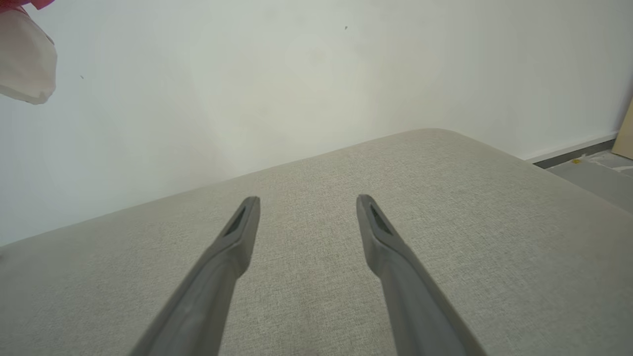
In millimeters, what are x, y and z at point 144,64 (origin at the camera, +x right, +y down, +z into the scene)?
(-364, -278, 490)

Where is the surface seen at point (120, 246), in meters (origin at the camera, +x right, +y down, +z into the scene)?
(-0.263, 0.066, 0.312)

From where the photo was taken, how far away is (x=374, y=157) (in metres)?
0.39

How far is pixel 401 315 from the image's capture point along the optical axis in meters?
0.07

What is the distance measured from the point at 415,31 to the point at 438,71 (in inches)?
4.39

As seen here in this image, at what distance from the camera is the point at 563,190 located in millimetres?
244

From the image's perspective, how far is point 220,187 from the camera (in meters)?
0.41

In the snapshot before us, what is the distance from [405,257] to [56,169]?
823 mm

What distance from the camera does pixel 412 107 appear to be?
2.021ft

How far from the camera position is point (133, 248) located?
0.986ft

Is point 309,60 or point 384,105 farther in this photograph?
point 384,105

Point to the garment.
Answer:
(24, 60)

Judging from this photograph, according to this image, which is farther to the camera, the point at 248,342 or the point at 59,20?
the point at 59,20

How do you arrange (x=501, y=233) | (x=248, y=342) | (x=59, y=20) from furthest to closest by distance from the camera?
(x=59, y=20)
(x=501, y=233)
(x=248, y=342)

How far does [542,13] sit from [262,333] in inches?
34.43

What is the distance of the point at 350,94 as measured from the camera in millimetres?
579

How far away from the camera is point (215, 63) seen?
1.675 ft

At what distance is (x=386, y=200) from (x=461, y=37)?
53.4 centimetres

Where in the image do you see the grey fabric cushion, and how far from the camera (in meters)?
(444, 197), 0.266 meters
